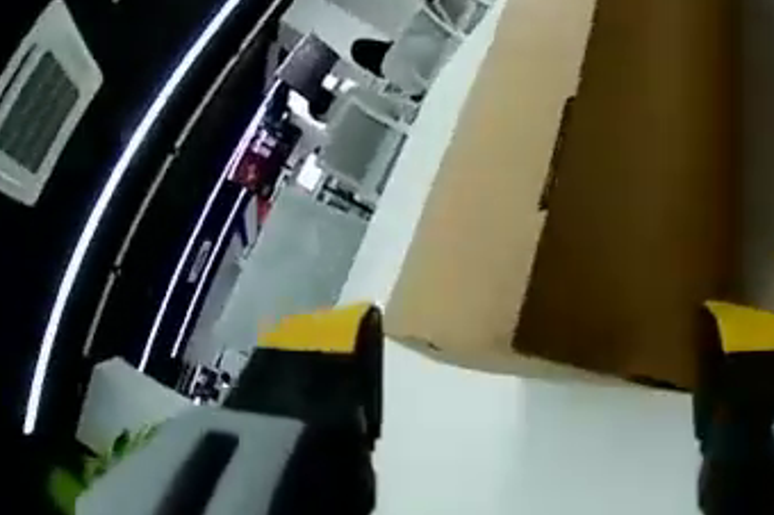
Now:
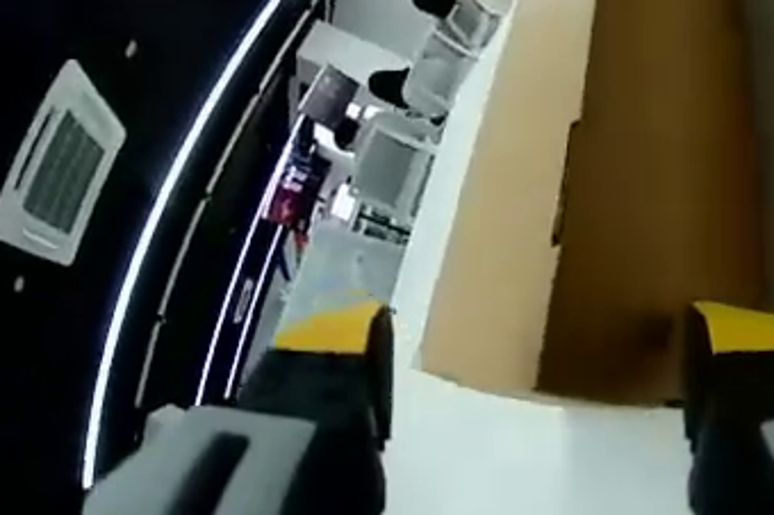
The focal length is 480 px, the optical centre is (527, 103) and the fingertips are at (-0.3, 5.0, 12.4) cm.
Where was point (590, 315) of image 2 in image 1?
[566, 295]
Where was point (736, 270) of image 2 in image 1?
[709, 262]
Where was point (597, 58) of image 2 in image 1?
[593, 42]
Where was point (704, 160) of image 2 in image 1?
[684, 152]
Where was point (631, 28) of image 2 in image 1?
[627, 20]
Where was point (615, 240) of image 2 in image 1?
[599, 224]
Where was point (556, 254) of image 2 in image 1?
[540, 224]
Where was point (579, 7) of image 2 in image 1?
out of view
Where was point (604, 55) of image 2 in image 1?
[602, 44]
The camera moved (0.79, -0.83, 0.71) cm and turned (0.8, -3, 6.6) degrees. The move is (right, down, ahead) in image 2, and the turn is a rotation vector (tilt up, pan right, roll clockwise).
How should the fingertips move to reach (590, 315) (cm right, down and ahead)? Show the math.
In image 1: (566, 295)
Lens distortion: too large to triangulate
Depth by eye ≈ 12.4 cm
Right of the camera ≈ 1.8 cm
Down from the camera ≈ 5.9 cm
Offset = (right, down, depth) - fingertips = (1.8, 5.9, 12.4) - (-0.3, 5.0, 12.4) = (2.1, 0.9, 0.0) cm
Would closing now pinch that exact spot? maybe
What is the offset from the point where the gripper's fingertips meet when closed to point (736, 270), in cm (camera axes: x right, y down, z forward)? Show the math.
In image 1: (709, 262)
Lens distortion: too large to triangulate
Depth by eye ≈ 16.0 cm
Right of the camera ≈ 7.8 cm
Down from the camera ≈ 6.2 cm
Offset = (right, down, depth) - fingertips = (7.8, 6.2, 16.0) - (-0.3, 5.0, 12.4) = (8.1, 1.2, 3.6) cm
Would closing now pinch that exact spot? no
